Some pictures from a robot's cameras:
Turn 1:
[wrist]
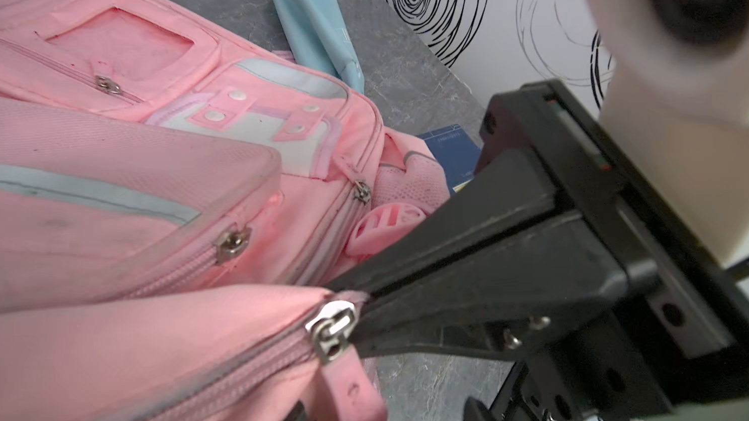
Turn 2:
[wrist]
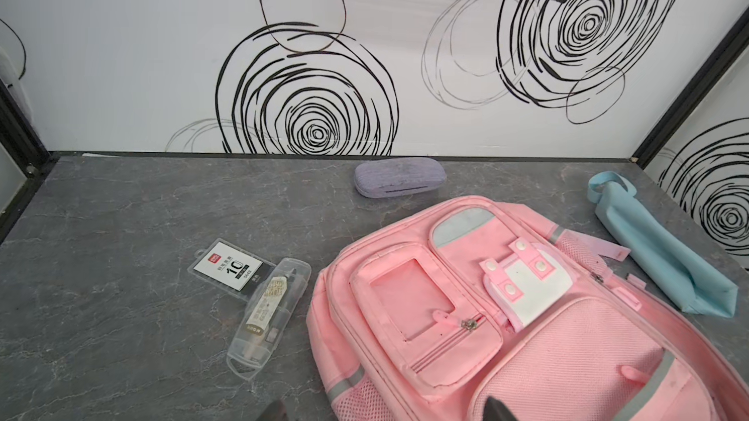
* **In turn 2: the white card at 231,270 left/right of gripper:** Left.
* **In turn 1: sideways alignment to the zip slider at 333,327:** Left: 0.013 metres.
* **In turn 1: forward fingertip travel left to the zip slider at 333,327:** 0.005 metres.
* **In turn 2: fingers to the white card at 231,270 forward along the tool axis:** 0.290 metres.
